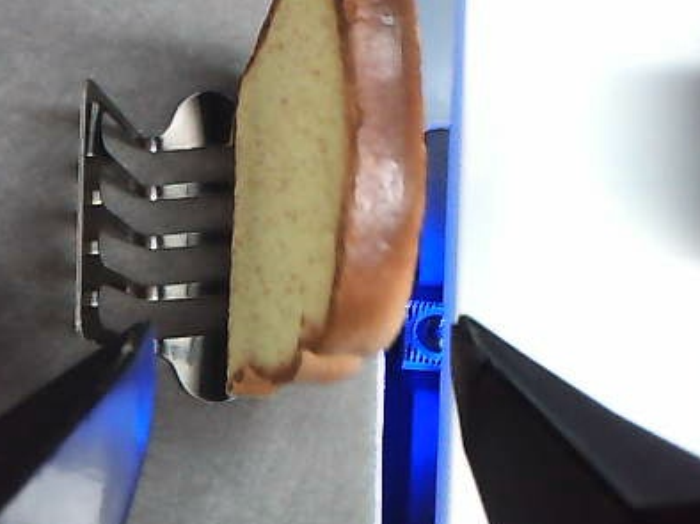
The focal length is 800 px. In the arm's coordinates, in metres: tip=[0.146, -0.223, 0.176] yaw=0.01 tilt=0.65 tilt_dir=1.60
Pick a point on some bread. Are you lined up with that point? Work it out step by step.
Bread: at (329, 111)
Going straight down, the gripper lands at: (316, 404)
Gap right in the picture ≈ 0.004 m
Gap up in the picture ≈ 0.059 m
Picture right, in the arm's axes = (cos(yaw), sin(yaw)) = (cos(0.01), sin(0.01)) = (1.000, 0.010)
Picture up, in the arm's axes = (-sin(yaw), cos(yaw)) = (-0.010, 1.000)
Move = gap right × picture right + gap up × picture up = 0.004 × (1.000, 0.010) + 0.059 × (-0.010, 1.000) = (0.003, 0.059) m
New position = tip + move = (0.146, -0.223) + (0.003, 0.059) = (0.149, -0.164) m
Length of the move = √(0.003² + 0.059²) = 0.059 m
Lined up (within 0.02 m)? 0.059 ≥ 0.02, so no
